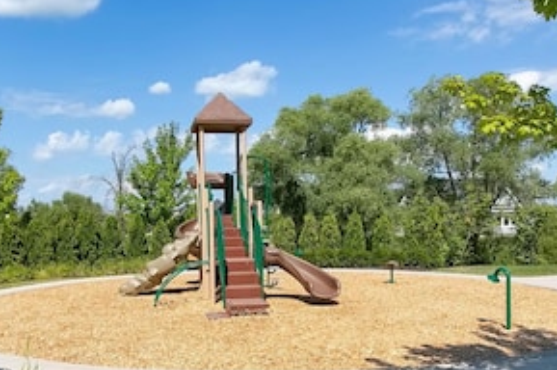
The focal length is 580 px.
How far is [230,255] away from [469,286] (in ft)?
25.0

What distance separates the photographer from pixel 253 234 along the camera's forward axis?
1229 centimetres

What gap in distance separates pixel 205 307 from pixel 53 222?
42.9ft

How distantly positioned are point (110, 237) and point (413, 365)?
18315 millimetres

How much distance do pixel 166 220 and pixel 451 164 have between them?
21677 mm

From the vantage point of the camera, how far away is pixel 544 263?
24.5 metres

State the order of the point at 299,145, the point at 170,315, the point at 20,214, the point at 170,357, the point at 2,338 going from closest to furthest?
the point at 170,357
the point at 2,338
the point at 170,315
the point at 20,214
the point at 299,145

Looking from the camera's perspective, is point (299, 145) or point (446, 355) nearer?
point (446, 355)

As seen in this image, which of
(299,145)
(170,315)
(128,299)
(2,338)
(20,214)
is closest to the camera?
(2,338)

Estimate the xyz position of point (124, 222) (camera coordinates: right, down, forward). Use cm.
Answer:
(-701, 178, 2580)

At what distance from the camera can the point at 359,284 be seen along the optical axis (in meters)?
16.7

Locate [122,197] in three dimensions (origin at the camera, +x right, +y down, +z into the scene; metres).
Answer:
(-7.66, 0.70, 27.95)

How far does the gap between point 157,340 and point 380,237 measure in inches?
704

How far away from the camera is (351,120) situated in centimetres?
3682

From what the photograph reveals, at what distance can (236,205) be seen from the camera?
1345cm

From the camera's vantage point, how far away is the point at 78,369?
7.28 meters

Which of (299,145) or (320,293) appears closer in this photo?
(320,293)

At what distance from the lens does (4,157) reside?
1012 inches

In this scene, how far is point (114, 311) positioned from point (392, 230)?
55.0 ft

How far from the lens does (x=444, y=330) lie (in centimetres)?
980

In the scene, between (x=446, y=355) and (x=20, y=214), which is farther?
(x=20, y=214)

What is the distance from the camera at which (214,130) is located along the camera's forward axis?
1322 centimetres

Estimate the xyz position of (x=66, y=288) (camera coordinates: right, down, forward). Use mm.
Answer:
(-6386, 3140, 16903)
